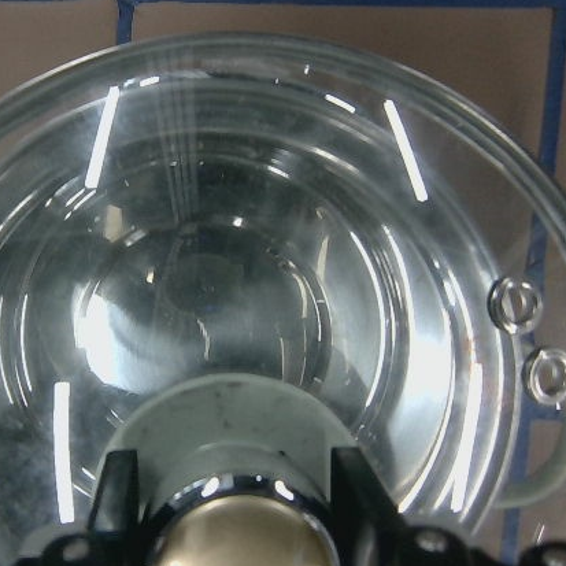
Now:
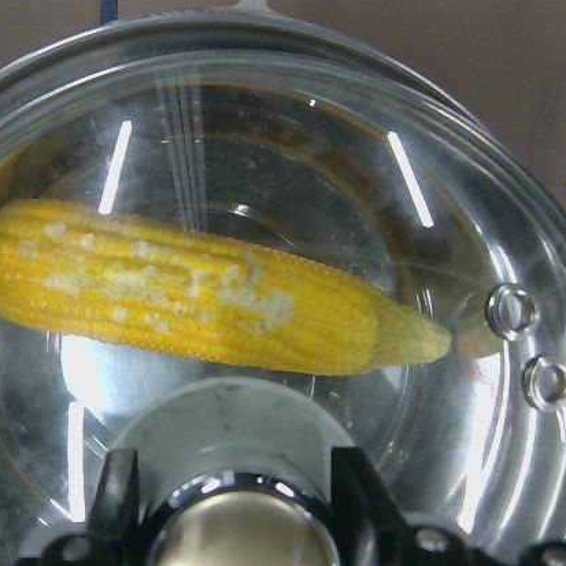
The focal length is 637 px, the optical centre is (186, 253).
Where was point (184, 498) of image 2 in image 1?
moved
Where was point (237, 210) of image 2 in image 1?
[238, 220]
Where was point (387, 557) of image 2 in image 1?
on the gripper
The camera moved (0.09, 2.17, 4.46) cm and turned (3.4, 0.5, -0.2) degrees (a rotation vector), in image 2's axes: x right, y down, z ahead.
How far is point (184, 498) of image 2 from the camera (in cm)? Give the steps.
Match in image 1: it moved, so can't triangulate
Depth by eye ≈ 12.9 cm
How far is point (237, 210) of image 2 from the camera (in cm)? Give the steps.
Match in image 1: (238, 220)
Lens distortion: small
With the camera's turn undone = (238, 220) rotated by (-3.4, -0.5, 0.2) degrees = (232, 258)
Disparity in y = 258 - 210 = 48 px
Pixels from centre = 258 - 253 = 5 px
Depth = (focal length · move down - pixels from centre · move ahead) / disparity = (637 · 2.17 - 5 · 4.46) / 48 = (1382.29 - 22.3) / 48 = 1359.99 / 48 = 28.3 cm
